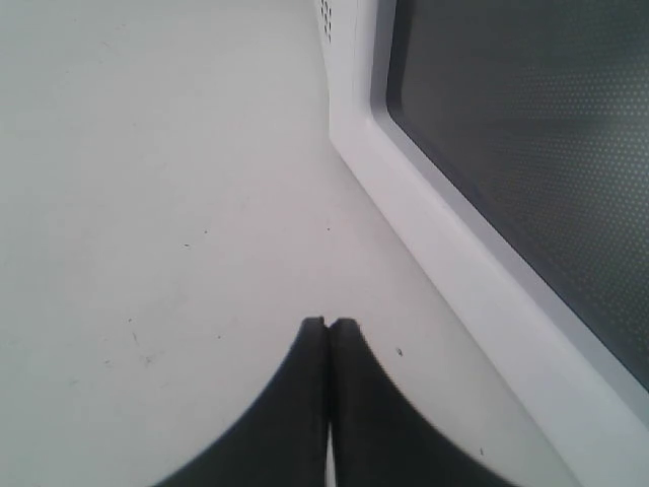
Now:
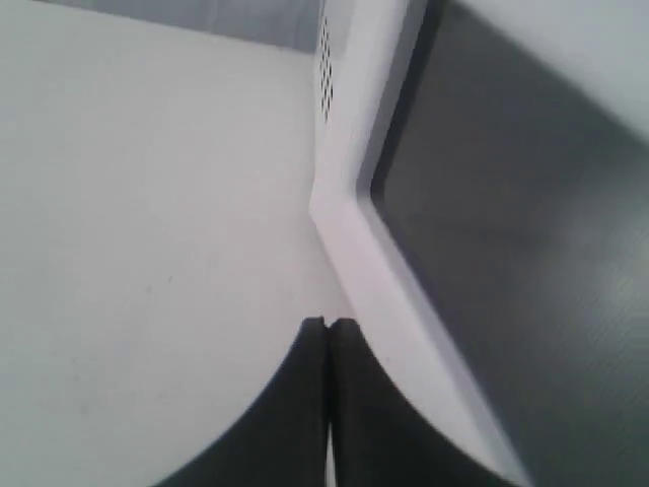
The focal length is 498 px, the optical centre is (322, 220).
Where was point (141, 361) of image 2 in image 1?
[192, 313]
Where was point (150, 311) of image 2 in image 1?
[191, 265]
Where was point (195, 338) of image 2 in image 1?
[239, 282]
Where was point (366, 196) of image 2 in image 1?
[383, 107]
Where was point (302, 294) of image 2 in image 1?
[338, 222]
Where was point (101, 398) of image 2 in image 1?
[161, 352]
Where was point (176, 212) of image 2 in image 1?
[199, 165]
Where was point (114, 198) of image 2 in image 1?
[135, 163]
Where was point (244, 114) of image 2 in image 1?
[249, 52]
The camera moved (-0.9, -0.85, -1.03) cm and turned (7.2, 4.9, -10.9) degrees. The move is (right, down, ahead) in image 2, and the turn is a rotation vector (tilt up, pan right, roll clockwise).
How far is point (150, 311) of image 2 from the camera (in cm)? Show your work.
Match in image 1: (191, 265)
Lens distortion: small
Corrected for the turn = (191, 265) rotated by (-7.2, -4.9, 10.9) degrees = (129, 300)
Parallax in x = 129 - 150 = -21 px
Pixels from centre = 129 - 322 = -193 px
Depth = (focal length · move right - pixels from centre · move ahead) / parallax = (498 · (-0.9) - (-193) · (-1.03)) / (-21) = (-448.2 - 198.79) / (-21) = -646.99 / (-21) = 30.8 cm
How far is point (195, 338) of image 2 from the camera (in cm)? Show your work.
Match in image 1: (239, 282)
Lens distortion: small
Corrected for the turn = (239, 282) rotated by (-7.2, -4.9, 10.9) degrees = (175, 327)
Parallax in x = 175 - 195 = -20 px
Pixels from centre = 175 - 322 = -147 px
Depth = (focal length · move right - pixels from centre · move ahead) / parallax = (498 · (-0.9) - (-147) · (-1.03)) / (-20) = (-448.2 - 151.41) / (-20) = -599.61 / (-20) = 30.0 cm
